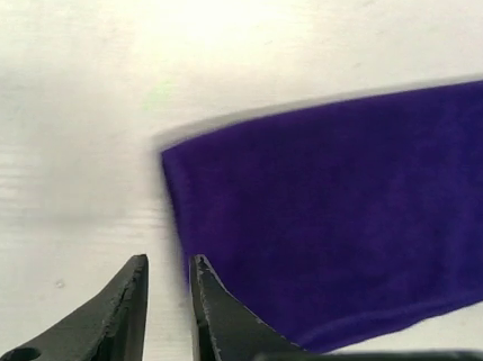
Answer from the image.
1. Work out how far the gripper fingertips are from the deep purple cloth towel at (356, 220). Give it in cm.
13.4 centimetres.
